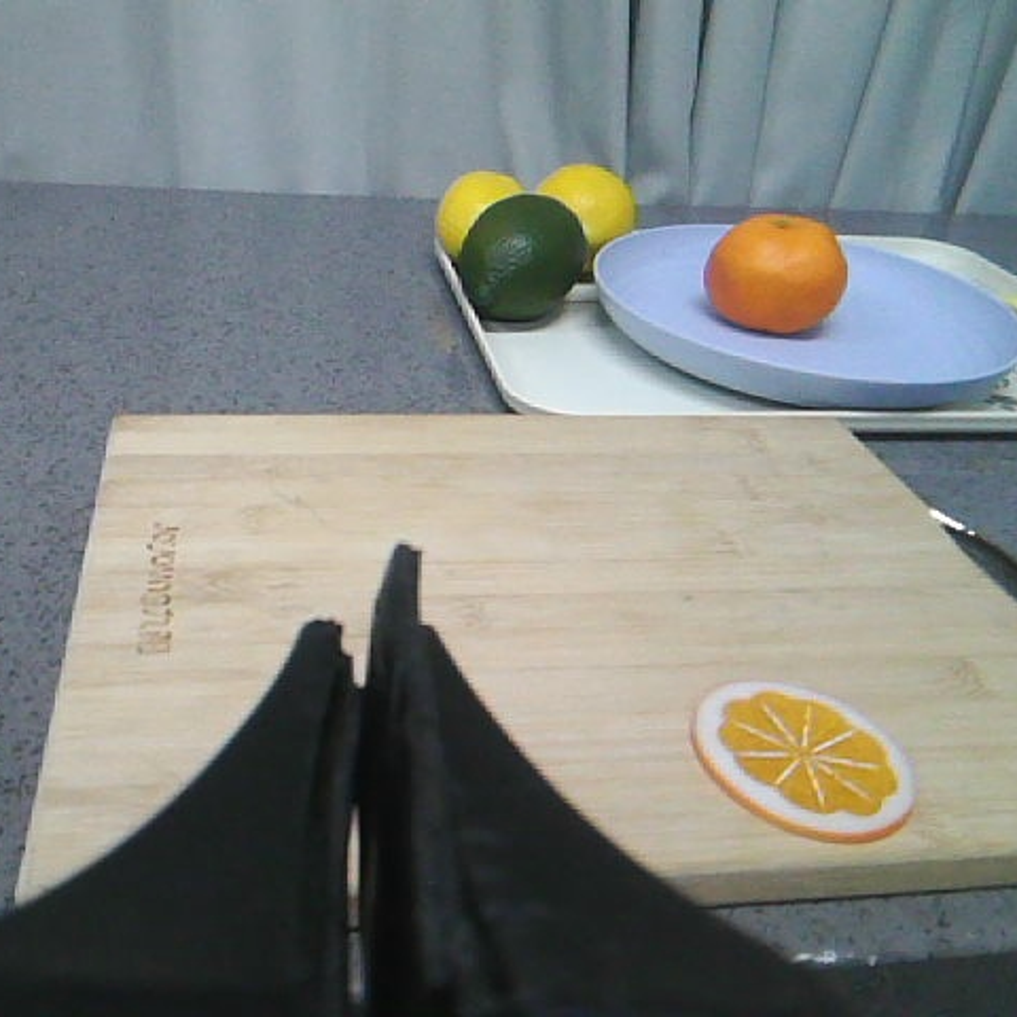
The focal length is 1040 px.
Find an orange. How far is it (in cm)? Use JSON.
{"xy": [774, 276], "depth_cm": 55.7}
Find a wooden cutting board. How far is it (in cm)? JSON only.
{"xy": [623, 566], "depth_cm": 37.1}
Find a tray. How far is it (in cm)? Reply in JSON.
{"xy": [573, 365], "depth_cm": 55.0}
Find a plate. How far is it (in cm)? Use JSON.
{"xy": [916, 337], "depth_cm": 60.8}
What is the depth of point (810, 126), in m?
0.811
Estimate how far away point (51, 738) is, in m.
0.284
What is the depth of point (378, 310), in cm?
60.2
